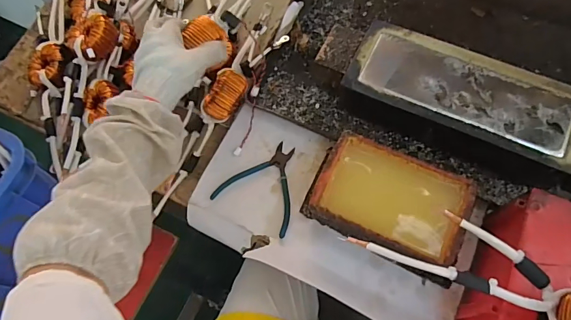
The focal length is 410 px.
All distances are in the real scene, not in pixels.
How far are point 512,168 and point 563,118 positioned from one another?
3.74 inches

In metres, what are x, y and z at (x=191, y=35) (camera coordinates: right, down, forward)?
(-0.120, -0.160, 0.523)

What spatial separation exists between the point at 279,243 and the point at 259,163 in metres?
0.14

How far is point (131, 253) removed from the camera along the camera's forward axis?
385 millimetres

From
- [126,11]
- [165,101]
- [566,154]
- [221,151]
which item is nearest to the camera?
[165,101]

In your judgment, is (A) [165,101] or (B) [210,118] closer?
(A) [165,101]

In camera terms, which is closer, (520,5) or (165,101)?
(165,101)

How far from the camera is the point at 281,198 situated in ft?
2.06

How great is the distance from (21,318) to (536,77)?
0.68 m

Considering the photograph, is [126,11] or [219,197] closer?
[219,197]

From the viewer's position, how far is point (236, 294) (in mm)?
656

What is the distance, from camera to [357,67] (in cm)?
61.9

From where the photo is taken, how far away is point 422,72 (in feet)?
2.02

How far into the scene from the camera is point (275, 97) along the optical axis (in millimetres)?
699

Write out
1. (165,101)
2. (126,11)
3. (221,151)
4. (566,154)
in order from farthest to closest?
(126,11) → (221,151) → (566,154) → (165,101)

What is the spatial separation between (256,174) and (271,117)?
0.10 metres

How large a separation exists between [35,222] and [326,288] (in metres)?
0.36

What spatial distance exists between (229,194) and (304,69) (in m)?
0.26

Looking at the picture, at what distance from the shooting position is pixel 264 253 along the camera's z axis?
0.58m

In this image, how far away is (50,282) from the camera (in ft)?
1.00

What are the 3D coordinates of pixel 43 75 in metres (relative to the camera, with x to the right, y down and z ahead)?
(-0.421, -0.148, 0.709)

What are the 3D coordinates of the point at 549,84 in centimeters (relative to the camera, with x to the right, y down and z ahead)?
(38.9, -11.2, 59.9)

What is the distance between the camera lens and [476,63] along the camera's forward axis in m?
0.61
